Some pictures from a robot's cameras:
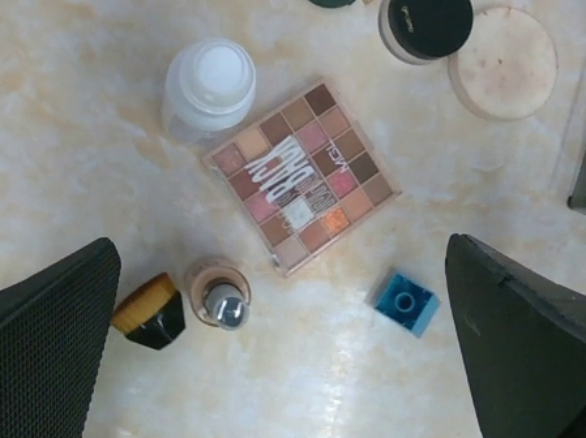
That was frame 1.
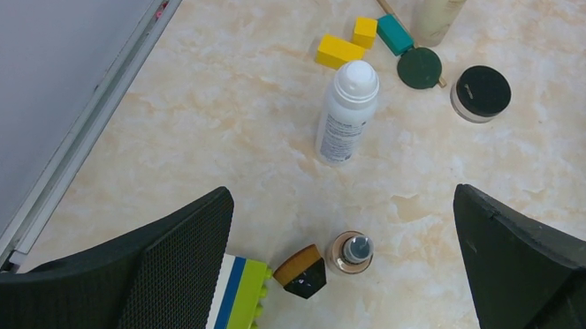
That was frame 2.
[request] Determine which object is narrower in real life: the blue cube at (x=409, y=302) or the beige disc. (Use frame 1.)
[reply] blue cube
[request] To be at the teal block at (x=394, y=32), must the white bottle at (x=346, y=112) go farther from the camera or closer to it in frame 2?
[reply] farther
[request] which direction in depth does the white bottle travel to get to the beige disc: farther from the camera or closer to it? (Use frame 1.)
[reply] farther
